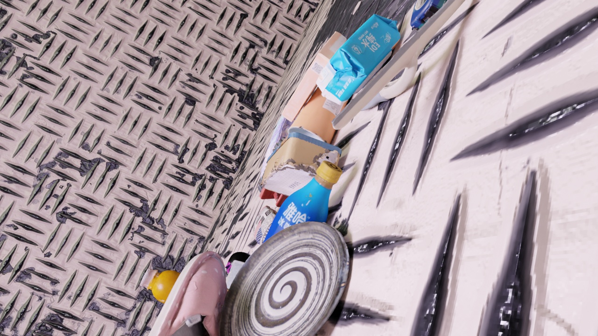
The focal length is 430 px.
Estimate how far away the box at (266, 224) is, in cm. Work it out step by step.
Endpoints: (272, 208), (256, 243)
True size: about 7.4 cm
Size in pixels = sqrt((272 - 256)^2 + (243 - 208)^2) = 38 px
Distance = focal length * true size / size in pixels = 430 * 7.4 / 38 = 83.7 cm
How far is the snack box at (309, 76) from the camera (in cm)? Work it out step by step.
Endpoints: (339, 33), (286, 119)
True size: about 17.8 cm
Size in pixels = sqrt((339 - 286)^2 + (119 - 33)^2) = 101 px
Distance = focal length * true size / size in pixels = 430 * 17.8 / 101 = 75.8 cm
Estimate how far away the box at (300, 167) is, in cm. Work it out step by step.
Endpoints: (281, 143), (337, 164)
True size: about 9.6 cm
Size in pixels = sqrt((337 - 281)^2 + (164 - 143)^2) = 60 px
Distance = focal length * true size / size in pixels = 430 * 9.6 / 60 = 68.8 cm
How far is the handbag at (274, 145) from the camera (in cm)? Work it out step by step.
Endpoints: (286, 118), (260, 178)
True size: about 15.0 cm
Size in pixels = sqrt((286 - 260)^2 + (178 - 118)^2) = 65 px
Distance = focal length * true size / size in pixels = 430 * 15.0 / 65 = 99.2 cm
